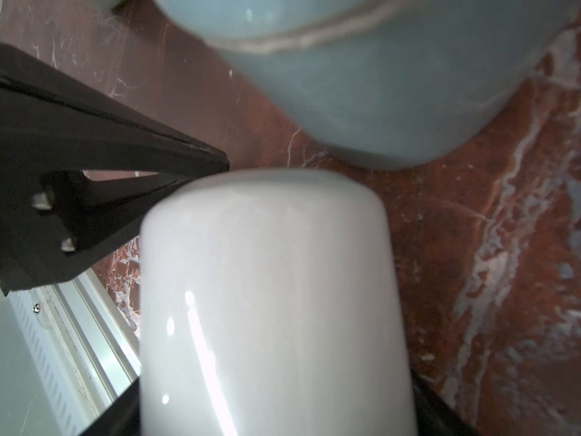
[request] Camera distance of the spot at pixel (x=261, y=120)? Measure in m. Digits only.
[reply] 0.131
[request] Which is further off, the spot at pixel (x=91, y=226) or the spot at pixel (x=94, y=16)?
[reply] spot at pixel (x=94, y=16)
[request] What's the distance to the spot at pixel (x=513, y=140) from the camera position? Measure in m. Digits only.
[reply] 0.086
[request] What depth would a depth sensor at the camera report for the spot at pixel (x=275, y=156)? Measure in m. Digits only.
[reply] 0.126
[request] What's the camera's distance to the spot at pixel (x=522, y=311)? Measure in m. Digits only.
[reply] 0.083
